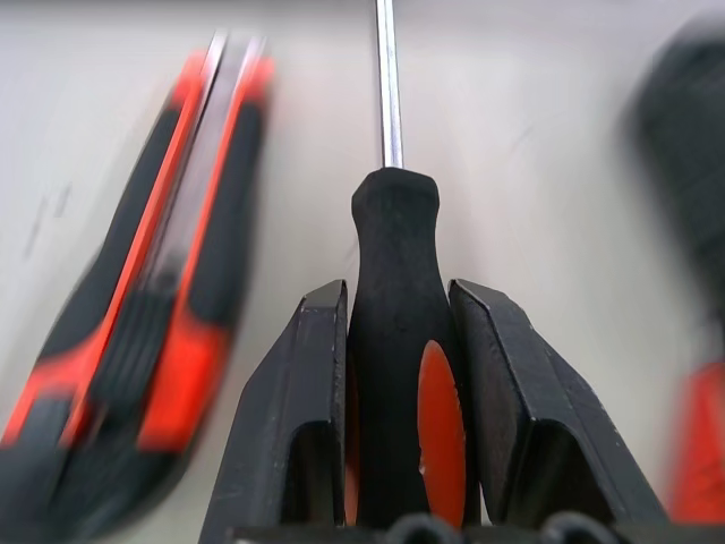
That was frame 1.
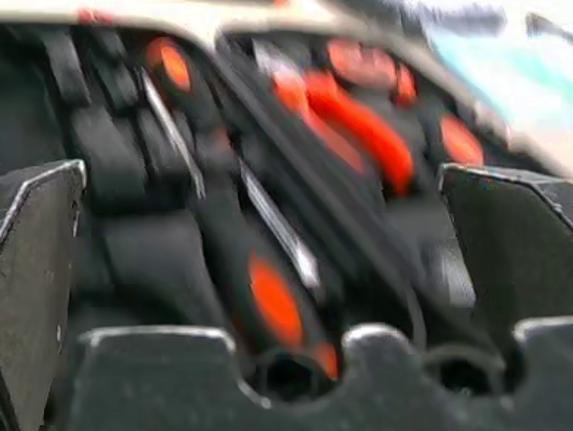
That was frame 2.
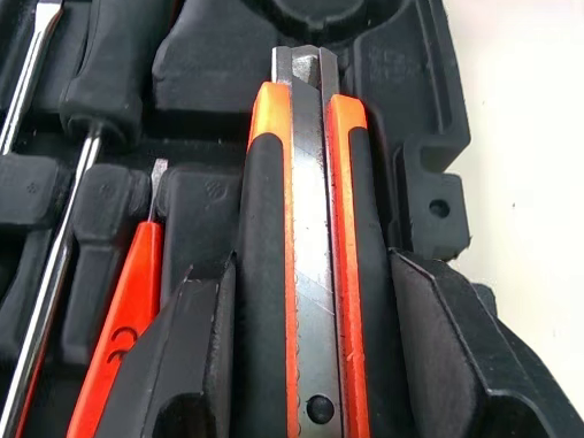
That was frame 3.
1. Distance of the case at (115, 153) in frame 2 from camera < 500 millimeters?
Yes
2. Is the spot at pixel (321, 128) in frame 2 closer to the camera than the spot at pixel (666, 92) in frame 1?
No
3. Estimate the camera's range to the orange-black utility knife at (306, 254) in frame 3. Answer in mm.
96 millimeters
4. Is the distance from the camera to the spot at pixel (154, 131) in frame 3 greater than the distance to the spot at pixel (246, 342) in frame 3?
Yes
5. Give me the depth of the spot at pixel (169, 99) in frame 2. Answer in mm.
287 millimeters
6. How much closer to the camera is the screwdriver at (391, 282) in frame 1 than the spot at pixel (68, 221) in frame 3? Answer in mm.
22 millimeters
